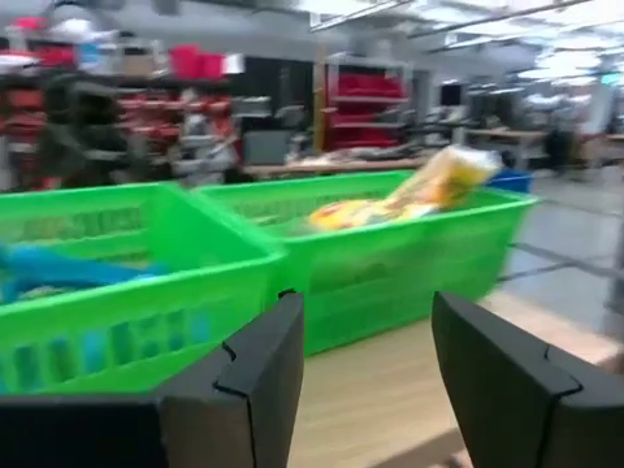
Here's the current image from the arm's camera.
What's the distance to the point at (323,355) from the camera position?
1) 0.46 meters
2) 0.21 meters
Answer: 2)
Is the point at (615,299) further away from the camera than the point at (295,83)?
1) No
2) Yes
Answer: 1)
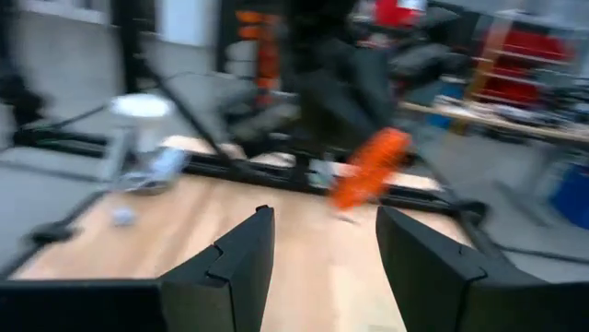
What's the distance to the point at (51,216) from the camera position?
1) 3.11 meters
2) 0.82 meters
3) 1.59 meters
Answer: 3)
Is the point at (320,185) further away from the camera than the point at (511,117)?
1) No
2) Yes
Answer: 1)
